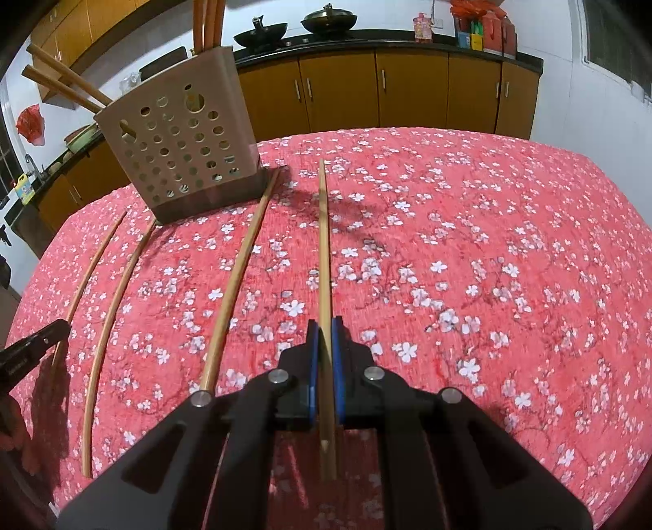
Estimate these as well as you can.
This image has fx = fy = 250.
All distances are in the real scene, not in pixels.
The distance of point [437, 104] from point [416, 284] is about 1426 mm.
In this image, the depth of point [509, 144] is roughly 268 mm.
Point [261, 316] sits 141 mm from the camera.
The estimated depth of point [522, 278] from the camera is 130 mm.
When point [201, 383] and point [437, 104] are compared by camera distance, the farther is point [437, 104].
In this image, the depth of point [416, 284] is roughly 141 mm.
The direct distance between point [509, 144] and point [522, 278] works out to 278 mm.
